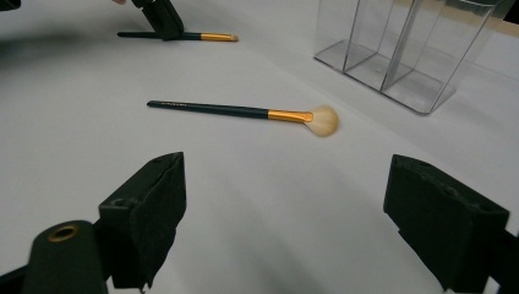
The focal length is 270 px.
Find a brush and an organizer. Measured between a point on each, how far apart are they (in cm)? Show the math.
Brush: at (320, 119), depth: about 20.8 cm
Organizer: at (403, 45), depth: about 19.9 cm
Gap in the image plane: about 8.2 cm
Depth gap = 20.8 - 19.9 = 0.9 cm
Distance = sqrt(gap in the image plane^2 + depth gap^2) = sqrt(8.2^2 + 0.9^2) = 8.2 cm
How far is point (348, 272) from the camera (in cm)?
13.9
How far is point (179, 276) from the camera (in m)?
0.141
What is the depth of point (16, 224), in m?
0.166
